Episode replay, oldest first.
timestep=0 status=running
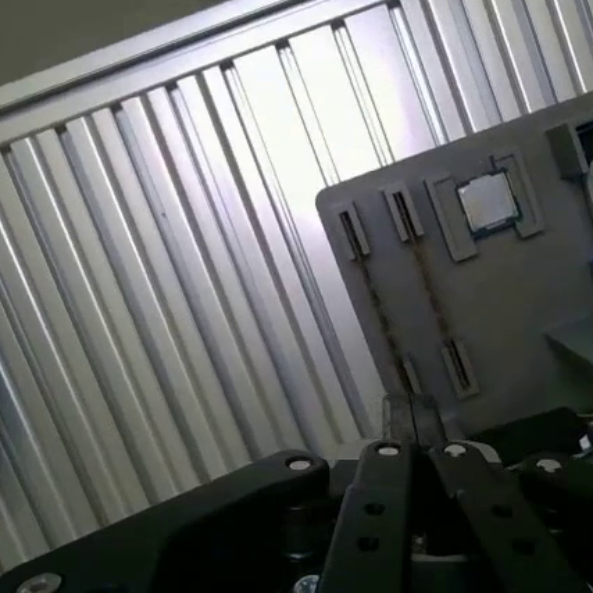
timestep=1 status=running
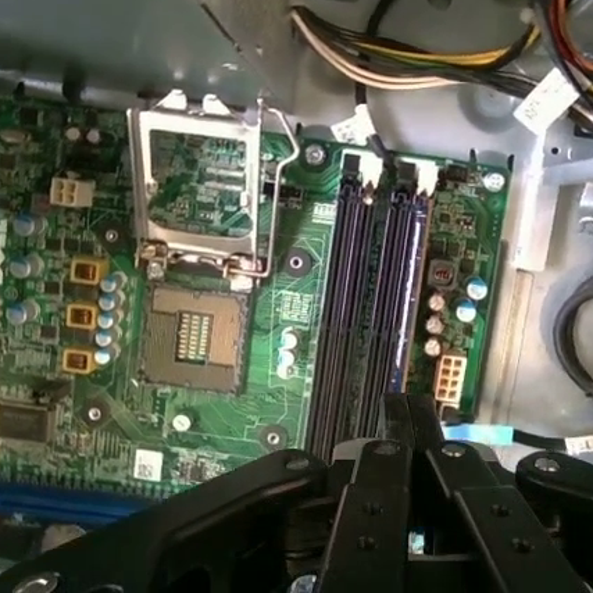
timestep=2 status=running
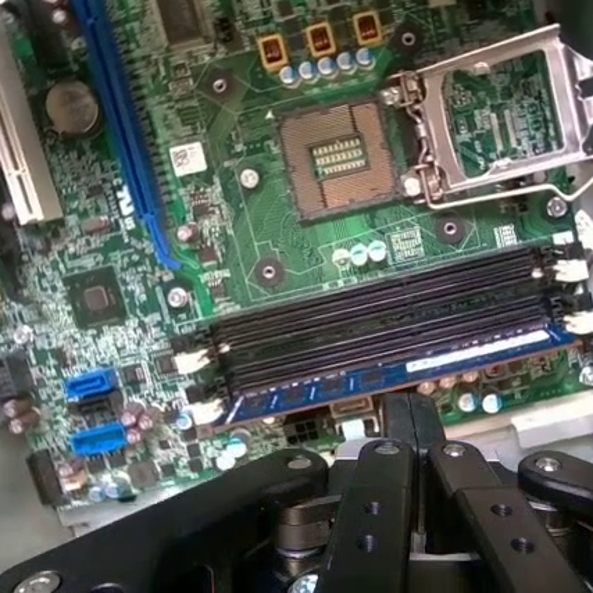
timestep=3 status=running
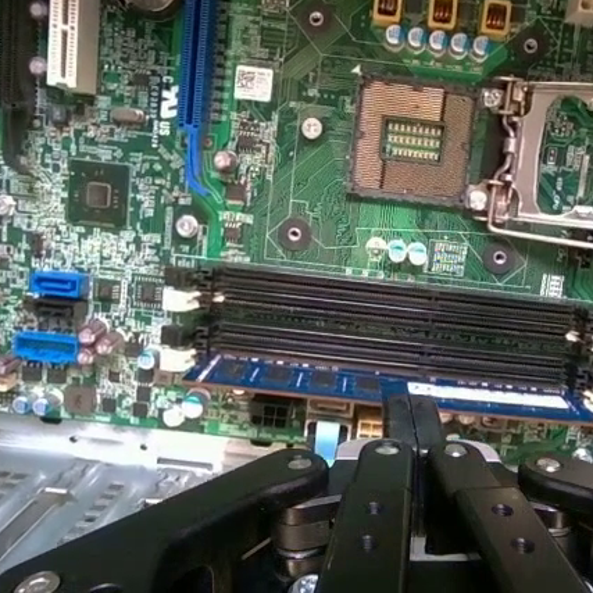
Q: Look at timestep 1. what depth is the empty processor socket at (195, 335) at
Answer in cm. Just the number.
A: 22.4
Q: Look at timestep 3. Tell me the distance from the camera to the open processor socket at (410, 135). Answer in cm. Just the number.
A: 19.4
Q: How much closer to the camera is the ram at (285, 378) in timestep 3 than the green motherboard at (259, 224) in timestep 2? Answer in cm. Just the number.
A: 3.3
